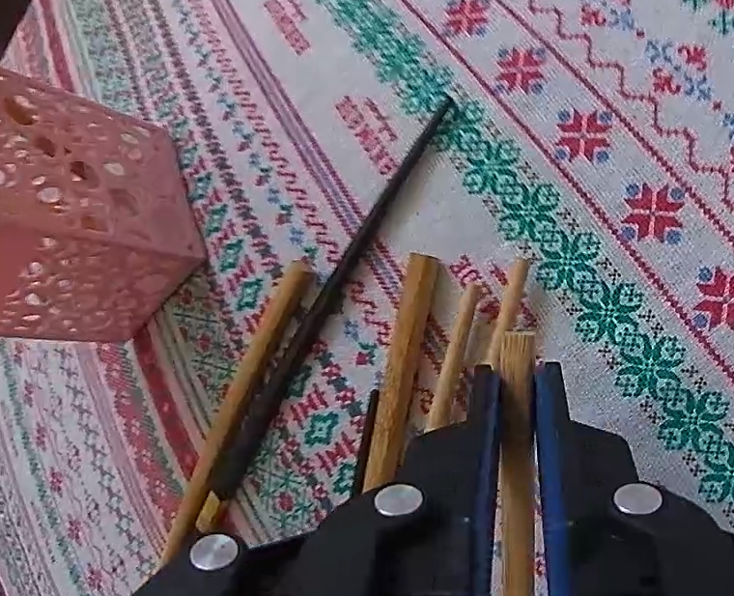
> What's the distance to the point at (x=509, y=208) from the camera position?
Approximately 157 mm.
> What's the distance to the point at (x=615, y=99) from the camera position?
Approximately 142 mm.
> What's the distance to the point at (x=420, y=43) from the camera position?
Approximately 179 mm.
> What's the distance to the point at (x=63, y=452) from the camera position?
Approximately 293 mm.
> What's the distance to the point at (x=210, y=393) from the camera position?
Approximately 221 mm.
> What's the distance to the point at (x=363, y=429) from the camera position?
Approximately 174 mm.
